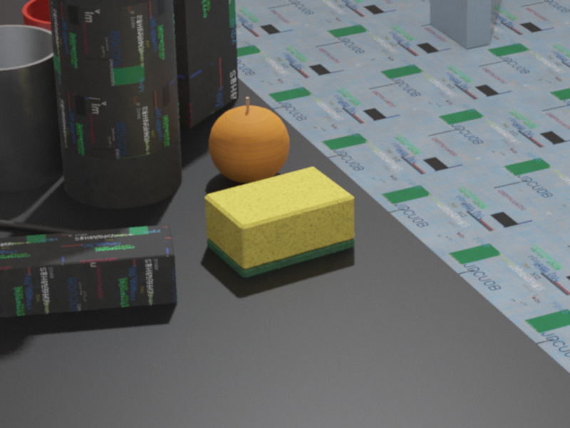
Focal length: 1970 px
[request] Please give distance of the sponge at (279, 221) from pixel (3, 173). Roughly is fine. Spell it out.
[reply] twenty-four centimetres
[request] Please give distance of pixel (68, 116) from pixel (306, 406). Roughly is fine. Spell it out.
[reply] thirty-four centimetres
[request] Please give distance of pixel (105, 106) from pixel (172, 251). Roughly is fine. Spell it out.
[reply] fifteen centimetres
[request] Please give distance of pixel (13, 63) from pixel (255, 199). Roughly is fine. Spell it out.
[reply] twenty-seven centimetres
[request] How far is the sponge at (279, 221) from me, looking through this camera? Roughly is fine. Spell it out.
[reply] one hundred thirty-three centimetres
